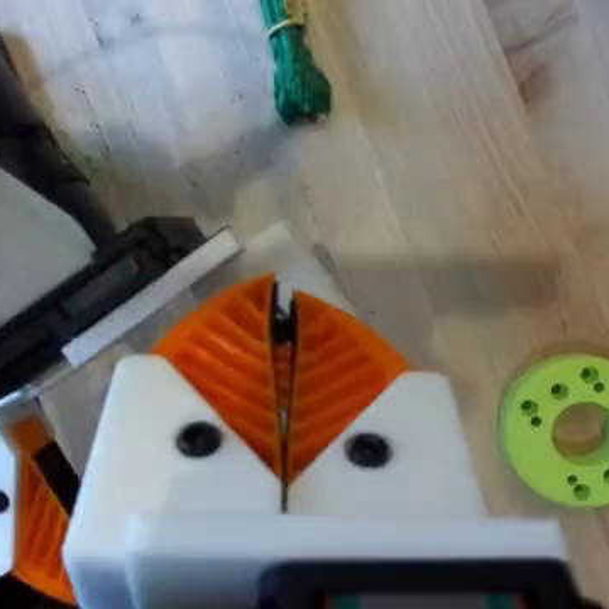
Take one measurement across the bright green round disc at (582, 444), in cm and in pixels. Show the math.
Real span ≈ 9.0 cm
Edge pixels: (582, 354), (582, 506)
Apparent span = 506 - 354 = 152 px
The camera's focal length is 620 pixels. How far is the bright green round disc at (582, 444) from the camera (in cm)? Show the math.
Distance = focal length · real span / apparent span = 620 · 9.0 / 152 = 36.7 cm
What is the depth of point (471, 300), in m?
0.379
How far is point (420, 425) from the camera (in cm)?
13.2
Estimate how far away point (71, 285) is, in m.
0.206
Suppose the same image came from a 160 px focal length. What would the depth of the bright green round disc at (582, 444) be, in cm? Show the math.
Distance = focal length · real span / apparent span = 160 · 9.0 / 152 = 9.5 cm
